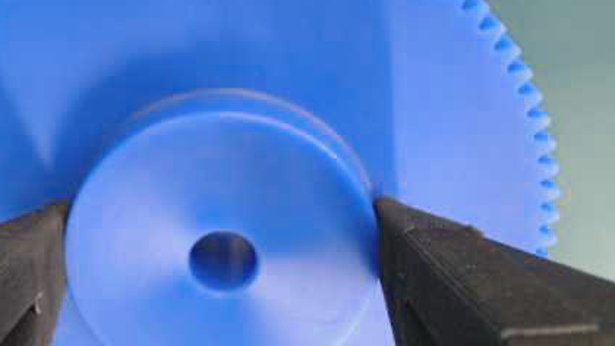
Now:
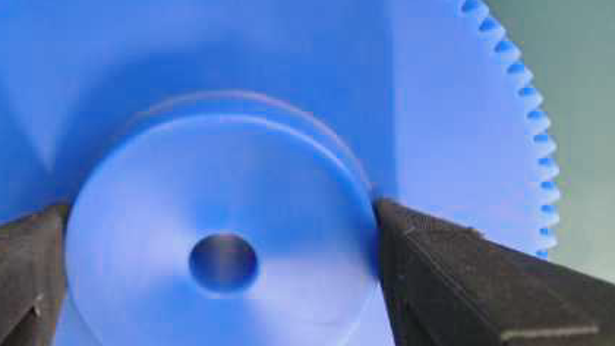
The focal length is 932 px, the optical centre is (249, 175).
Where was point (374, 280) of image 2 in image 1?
moved
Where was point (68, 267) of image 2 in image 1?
moved
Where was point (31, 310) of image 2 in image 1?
on the gripper
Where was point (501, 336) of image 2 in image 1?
on the gripper
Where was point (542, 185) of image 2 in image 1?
moved
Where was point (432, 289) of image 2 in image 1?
on the gripper
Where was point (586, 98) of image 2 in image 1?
hidden
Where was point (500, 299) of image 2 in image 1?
on the gripper
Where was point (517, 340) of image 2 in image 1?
on the gripper
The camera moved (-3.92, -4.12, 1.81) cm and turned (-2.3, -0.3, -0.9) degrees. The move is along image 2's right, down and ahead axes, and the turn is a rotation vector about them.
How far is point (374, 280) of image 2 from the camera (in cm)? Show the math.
Same point in image 1: it moved, so can't triangulate
Depth ≈ 16.1 cm
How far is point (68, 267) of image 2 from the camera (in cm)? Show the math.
Same point in image 1: it moved, so can't triangulate
Depth ≈ 16.0 cm
